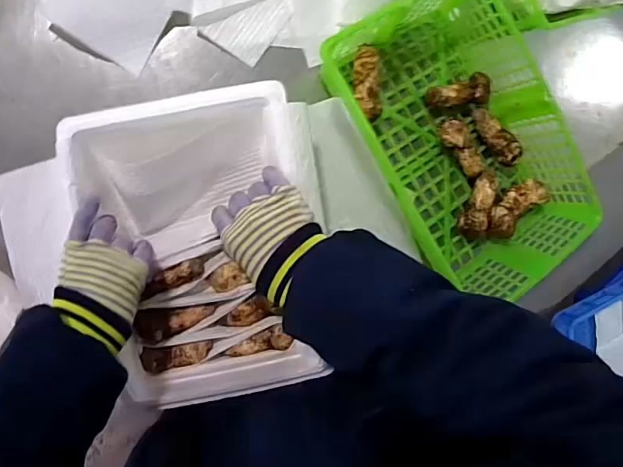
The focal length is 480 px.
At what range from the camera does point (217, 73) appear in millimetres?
513

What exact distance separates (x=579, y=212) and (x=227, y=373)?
1.508 feet

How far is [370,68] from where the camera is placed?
1.641ft

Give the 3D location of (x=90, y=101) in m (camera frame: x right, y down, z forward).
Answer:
(-0.259, -0.143, 0.492)

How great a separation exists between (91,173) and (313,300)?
0.839 feet

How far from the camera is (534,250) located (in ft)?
1.77

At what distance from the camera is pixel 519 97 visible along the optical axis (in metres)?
0.52

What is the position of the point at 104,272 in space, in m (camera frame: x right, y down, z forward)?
(-0.183, 0.037, 0.392)

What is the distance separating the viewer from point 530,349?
31.0 cm

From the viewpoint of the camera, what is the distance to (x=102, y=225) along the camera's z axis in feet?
1.40

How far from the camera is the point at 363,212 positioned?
55.6 cm

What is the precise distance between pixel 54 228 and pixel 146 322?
0.509 feet

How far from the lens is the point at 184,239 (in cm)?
48.7

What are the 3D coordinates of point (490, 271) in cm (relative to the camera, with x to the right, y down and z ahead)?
(21.8, 5.0, 55.9)

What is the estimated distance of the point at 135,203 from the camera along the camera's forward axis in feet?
1.50
